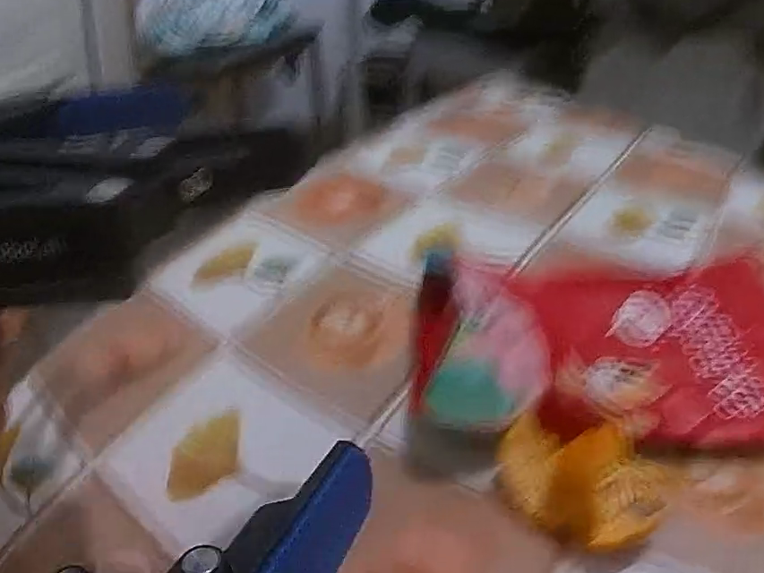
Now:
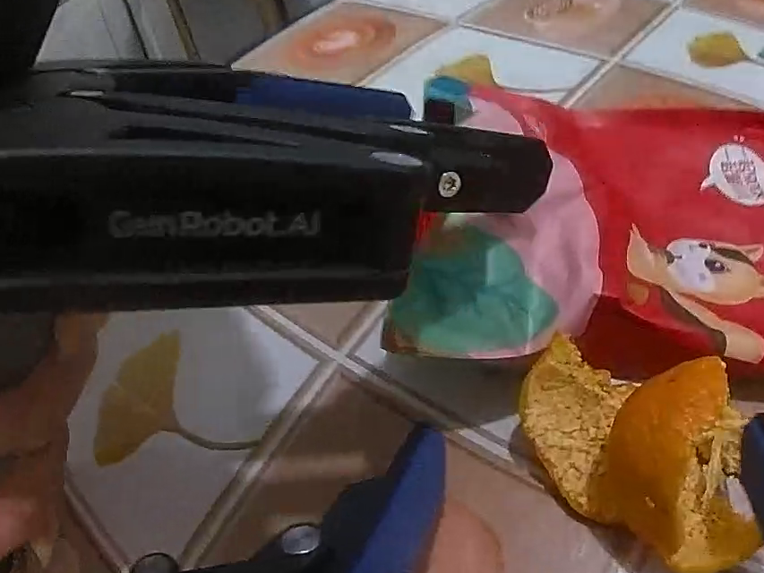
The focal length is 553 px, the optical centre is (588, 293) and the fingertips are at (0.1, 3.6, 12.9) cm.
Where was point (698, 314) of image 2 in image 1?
[608, 408]
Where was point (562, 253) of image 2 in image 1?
[520, 369]
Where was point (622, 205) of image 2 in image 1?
[558, 340]
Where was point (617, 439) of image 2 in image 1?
[558, 468]
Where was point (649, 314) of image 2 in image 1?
[576, 404]
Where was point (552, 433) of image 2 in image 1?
[518, 474]
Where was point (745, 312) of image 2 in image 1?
[641, 406]
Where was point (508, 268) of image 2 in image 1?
[489, 376]
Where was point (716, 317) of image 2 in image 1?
[621, 410]
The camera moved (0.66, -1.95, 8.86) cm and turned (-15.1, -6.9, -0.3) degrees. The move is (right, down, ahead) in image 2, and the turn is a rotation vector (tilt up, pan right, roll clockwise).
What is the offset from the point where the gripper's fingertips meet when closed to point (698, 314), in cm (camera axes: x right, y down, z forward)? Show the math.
Same point in image 1: (608, 408)
Lens distortion: small
Corrected for the turn = (608, 408) rotated by (15.1, 6.9, 0.3) degrees = (674, 261)
Shift in y = 261 - 314 = -53 px
Pixels from centre = 261 - 293 = -32 px
Depth = (focal length × move down - pixels from centre × move ahead) / shift = (553 × (-1.95) - (-32) × 8.86) / (-53) = (-1078.35 - (-283.52)) / (-53) = -794.83 / (-53) = 15.0 cm
Right of the camera = (x - centre x) × depth / focal length = (698 - 588) × 15.0 / 553 = 3.0 cm
Down from the camera = (y - centre y) × depth / focal length = (314 - 293) × 15.0 / 553 = 0.6 cm
Offset = (right, down, depth) - fingertips = (3.0, 0.6, 15.0) - (0.1, 3.6, 12.9) = (2.9, -3.0, 2.1) cm
Between the fingers? no
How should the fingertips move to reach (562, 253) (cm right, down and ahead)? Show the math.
Same point in image 1: (520, 369)
Lens distortion: small
Corrected for the turn = (520, 369) rotated by (15.1, 6.9, 0.3) degrees = (587, 222)
Shift in y = 222 - 253 = -31 px
Pixels from centre = 222 - 293 = -71 px
Depth = (focal length × move down - pixels from centre × move ahead) / shift = (553 × (-1.95) - (-71) × 8.86) / (-31) = (-1078.35 - (-629.06)) / (-31) = -449.29 / (-31) = 14.5 cm
Right of the camera = (x - centre x) × depth / focal length = (562 - 588) × 14.5 / 553 = -0.7 cm
Down from the camera = (y - centre y) × depth / focal length = (253 - 293) × 14.5 / 553 = -1.0 cm
Offset = (right, down, depth) - fingertips = (-0.7, -1.0, 14.5) - (0.1, 3.6, 12.9) = (-0.8, -4.6, 1.6) cm
Between the fingers? no
